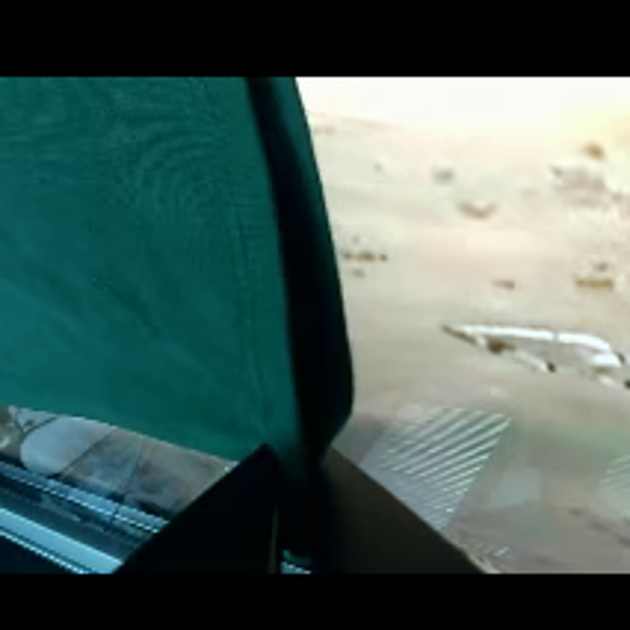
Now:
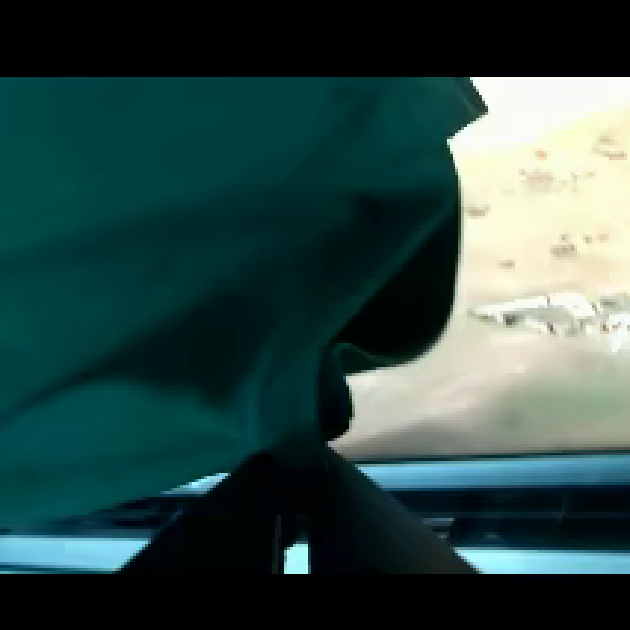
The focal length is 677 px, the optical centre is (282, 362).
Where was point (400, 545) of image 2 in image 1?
on the gripper
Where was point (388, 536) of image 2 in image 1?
on the gripper
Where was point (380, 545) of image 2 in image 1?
on the gripper
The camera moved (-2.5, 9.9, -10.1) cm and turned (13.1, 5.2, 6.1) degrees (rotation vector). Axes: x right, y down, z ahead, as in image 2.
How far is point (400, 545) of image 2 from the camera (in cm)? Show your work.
In image 1: it moves with the camera, so can't triangulate
Depth ~ 10.7 cm
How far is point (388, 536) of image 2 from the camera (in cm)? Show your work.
In image 1: it moves with the camera, so can't triangulate
Depth ~ 11.0 cm
